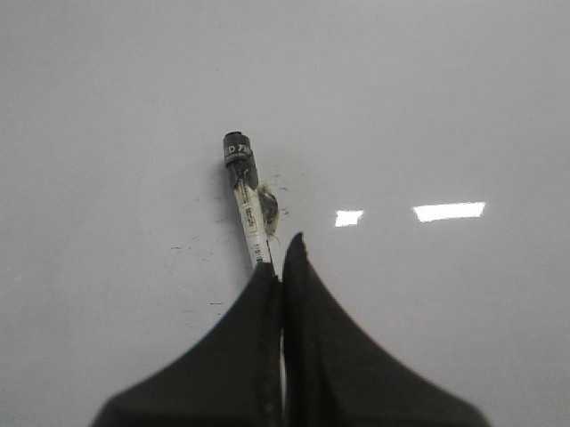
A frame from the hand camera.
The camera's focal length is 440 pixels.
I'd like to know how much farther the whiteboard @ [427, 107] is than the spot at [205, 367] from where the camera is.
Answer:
Close to 267 mm.
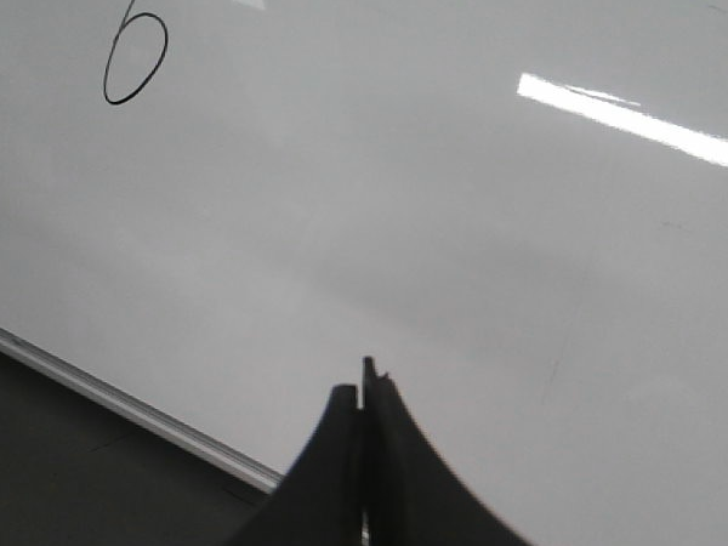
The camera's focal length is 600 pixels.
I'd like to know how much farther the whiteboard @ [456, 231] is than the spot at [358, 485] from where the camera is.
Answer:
Close to 256 mm.
